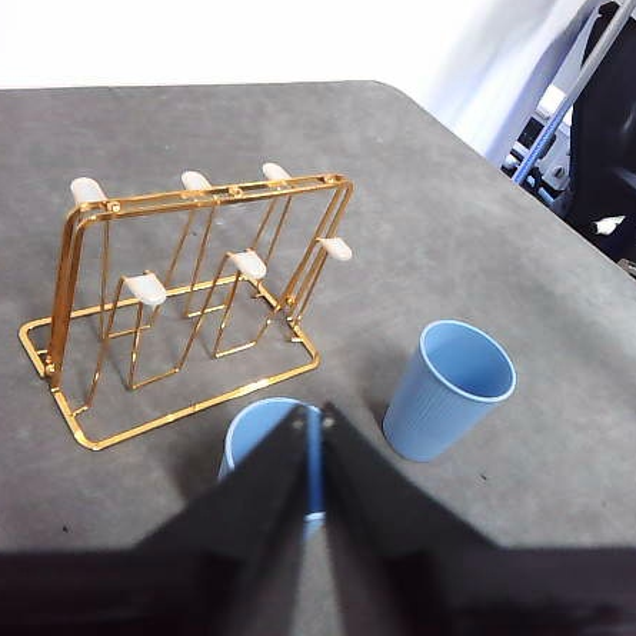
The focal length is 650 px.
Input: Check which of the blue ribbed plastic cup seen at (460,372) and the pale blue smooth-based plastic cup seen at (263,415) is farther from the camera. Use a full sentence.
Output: Ranking the blue ribbed plastic cup seen at (460,372) and the pale blue smooth-based plastic cup seen at (263,415) by depth, the farther comes out as the blue ribbed plastic cup.
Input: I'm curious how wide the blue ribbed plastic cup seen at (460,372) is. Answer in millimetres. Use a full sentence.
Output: To grasp the blue ribbed plastic cup seen at (460,372), the gripper must open about 72 millimetres.
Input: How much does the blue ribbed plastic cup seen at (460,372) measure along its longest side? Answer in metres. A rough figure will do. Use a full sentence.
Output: From one end to the other, the blue ribbed plastic cup seen at (460,372) is roughly 0.12 metres.
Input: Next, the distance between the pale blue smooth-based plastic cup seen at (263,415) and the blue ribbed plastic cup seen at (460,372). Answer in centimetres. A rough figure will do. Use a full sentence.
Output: The vector from the pale blue smooth-based plastic cup seen at (263,415) to the blue ribbed plastic cup seen at (460,372) has a length of 21 centimetres.
